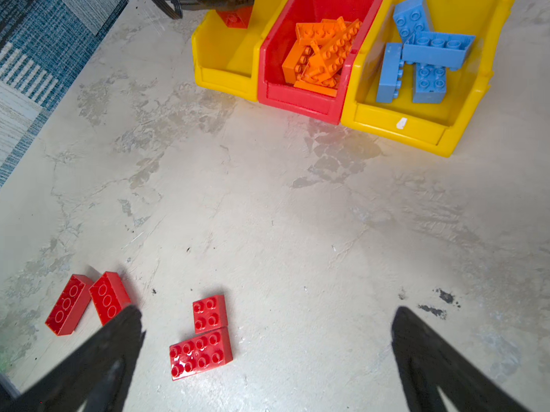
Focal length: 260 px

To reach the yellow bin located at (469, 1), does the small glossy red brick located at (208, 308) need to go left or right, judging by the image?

right

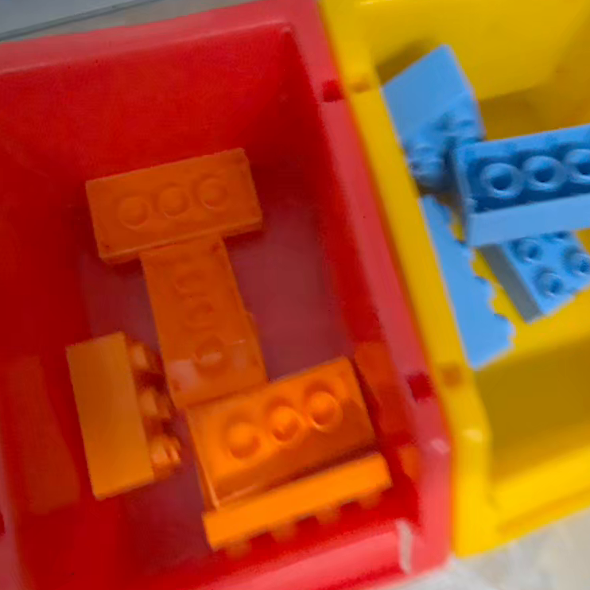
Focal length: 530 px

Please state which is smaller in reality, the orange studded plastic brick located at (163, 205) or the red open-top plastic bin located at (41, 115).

orange studded plastic brick

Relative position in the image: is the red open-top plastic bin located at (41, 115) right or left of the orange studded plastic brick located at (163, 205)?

left

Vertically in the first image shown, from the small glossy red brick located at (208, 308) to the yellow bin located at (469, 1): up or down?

up

